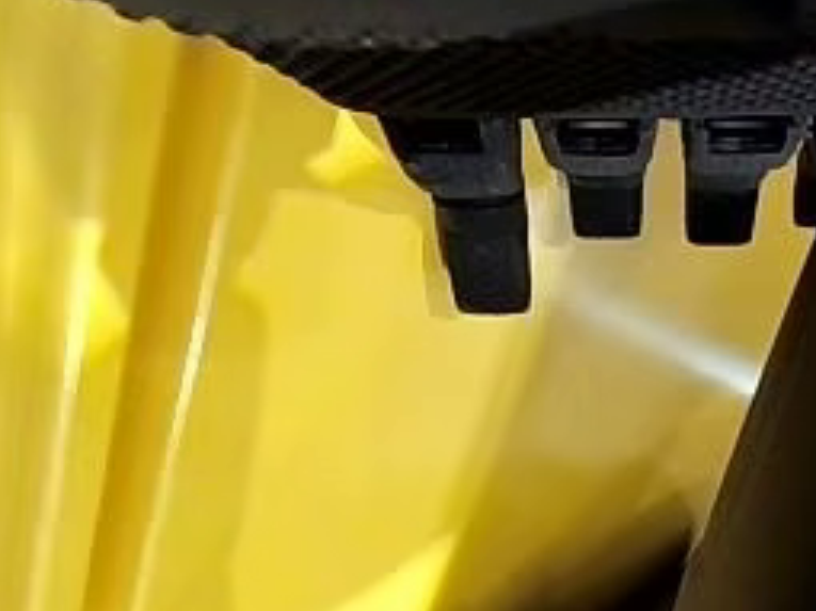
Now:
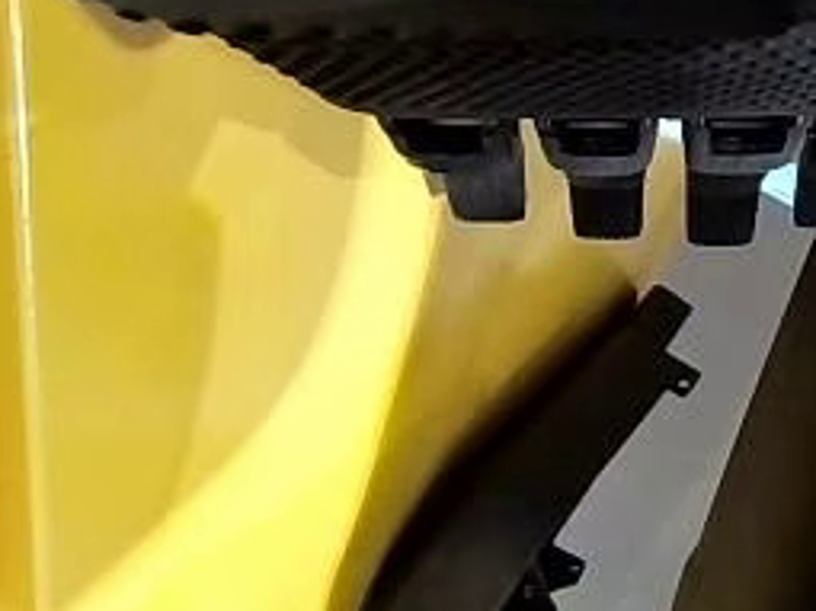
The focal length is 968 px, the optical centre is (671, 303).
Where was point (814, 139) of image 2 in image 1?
on the gripper
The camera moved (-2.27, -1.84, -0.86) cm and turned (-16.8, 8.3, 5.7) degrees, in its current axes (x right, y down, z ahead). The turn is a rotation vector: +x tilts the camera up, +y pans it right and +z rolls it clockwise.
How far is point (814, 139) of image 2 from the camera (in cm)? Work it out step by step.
In image 1: it moves with the camera, so can't triangulate
Depth by eye ~ 13.5 cm
